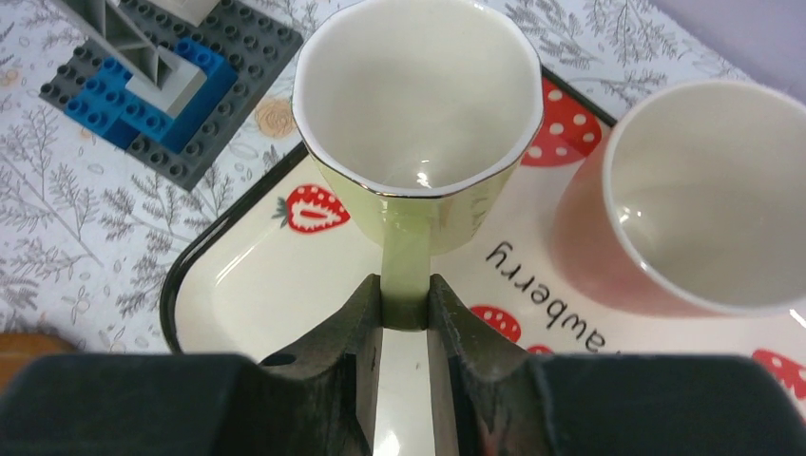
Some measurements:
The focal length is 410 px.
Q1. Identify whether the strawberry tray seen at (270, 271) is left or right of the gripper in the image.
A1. left

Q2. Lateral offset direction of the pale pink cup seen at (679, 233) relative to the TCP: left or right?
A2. right

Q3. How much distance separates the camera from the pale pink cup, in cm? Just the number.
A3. 20.5

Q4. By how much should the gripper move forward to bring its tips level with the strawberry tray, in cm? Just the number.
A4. 5.5

